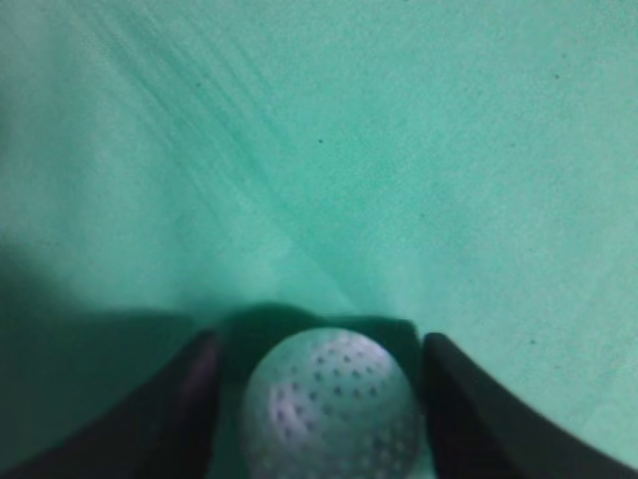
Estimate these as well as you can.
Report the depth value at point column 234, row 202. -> 5.6 inches
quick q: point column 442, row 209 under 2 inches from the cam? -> no
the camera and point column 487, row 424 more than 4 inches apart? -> no
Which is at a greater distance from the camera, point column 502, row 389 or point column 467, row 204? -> point column 467, row 204
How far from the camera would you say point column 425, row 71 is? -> 5.5 inches
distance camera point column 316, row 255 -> 5.5 inches
